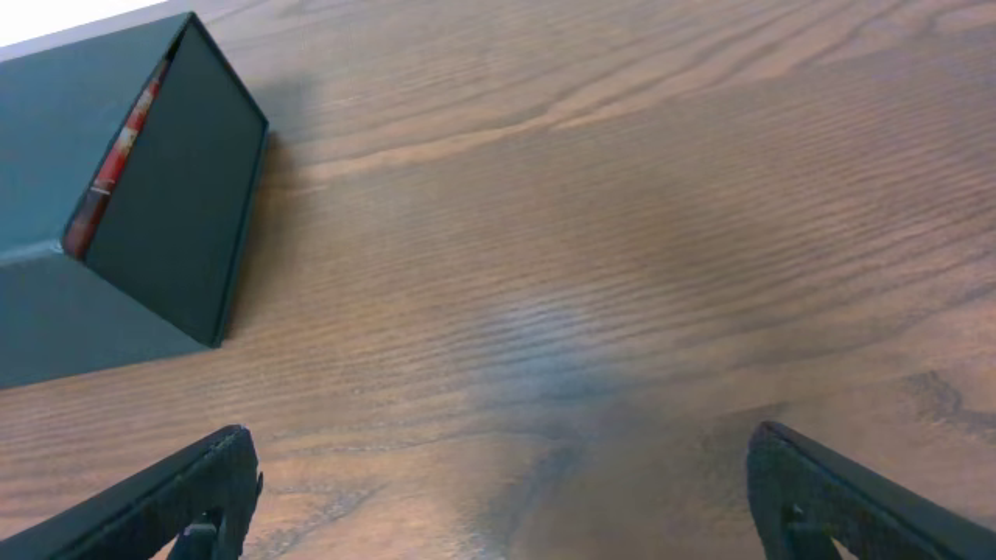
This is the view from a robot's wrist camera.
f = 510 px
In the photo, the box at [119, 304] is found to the left of the gripper.
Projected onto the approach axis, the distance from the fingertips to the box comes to 4 inches.
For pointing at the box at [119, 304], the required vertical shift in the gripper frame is down.
